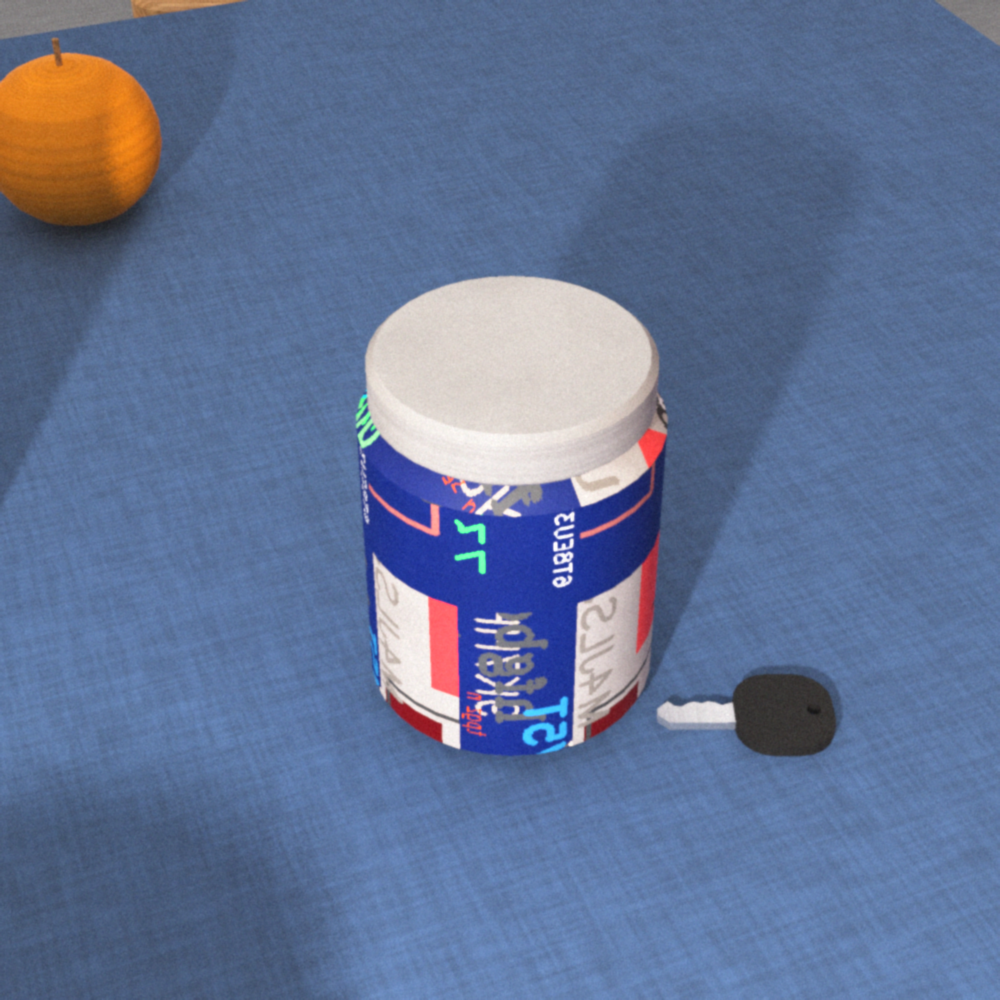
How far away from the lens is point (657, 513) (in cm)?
44.1

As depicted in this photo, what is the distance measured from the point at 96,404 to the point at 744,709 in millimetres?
250

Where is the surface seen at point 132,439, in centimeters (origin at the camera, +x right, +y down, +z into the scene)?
(-12.1, -2.0, 57.6)

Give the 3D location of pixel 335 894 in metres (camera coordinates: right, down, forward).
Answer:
(-0.041, 0.098, 0.433)

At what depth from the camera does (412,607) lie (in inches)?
17.27

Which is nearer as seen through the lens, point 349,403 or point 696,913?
point 696,913

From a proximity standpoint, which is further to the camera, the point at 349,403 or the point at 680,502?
the point at 349,403

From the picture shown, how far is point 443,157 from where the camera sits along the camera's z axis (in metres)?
0.725

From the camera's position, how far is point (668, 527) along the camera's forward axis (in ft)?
1.776

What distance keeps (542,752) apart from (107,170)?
0.309 m

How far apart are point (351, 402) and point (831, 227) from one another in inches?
8.39

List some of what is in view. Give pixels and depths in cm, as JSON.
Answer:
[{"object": "key", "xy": [765, 715], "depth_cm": 47.4}]

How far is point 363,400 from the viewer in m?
0.442

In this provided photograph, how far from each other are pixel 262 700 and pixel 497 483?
0.118 meters

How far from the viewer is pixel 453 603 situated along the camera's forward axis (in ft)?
1.408

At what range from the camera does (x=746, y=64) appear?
79.2cm

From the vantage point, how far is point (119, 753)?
469 millimetres

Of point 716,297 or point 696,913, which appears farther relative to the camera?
point 716,297
